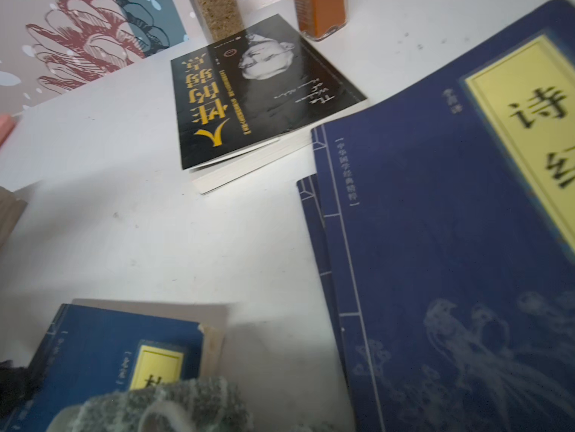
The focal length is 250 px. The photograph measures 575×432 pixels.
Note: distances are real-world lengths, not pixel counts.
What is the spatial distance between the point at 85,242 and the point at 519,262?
0.770ft

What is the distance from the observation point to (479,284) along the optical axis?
0.092 meters

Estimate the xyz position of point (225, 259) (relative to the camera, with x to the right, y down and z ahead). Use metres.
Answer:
(-0.035, 0.023, 0.136)

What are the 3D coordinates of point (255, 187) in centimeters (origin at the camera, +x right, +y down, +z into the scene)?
(-2.2, -1.7, 16.2)

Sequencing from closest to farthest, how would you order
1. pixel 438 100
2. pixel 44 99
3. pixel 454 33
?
pixel 438 100 → pixel 454 33 → pixel 44 99

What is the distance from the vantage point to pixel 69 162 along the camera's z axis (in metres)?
0.246

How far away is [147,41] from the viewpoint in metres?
0.391

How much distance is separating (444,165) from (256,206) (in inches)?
3.68

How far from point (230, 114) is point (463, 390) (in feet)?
0.607

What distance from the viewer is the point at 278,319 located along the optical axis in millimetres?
112

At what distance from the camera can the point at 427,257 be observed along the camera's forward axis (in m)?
0.100

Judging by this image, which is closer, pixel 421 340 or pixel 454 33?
pixel 421 340

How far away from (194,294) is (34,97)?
1.893ft

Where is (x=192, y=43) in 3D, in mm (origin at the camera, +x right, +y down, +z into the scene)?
(-148, -245, 379)

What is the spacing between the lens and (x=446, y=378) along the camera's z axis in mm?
81

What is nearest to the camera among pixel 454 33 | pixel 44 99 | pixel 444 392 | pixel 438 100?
pixel 444 392

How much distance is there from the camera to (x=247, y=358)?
4.19 inches

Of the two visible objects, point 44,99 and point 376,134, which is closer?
point 376,134

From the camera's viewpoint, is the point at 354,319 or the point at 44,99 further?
the point at 44,99

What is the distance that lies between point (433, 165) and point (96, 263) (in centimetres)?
20.0

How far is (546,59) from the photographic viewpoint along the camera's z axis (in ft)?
0.396

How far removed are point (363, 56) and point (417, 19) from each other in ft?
0.187

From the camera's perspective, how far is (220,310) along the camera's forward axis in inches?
4.74
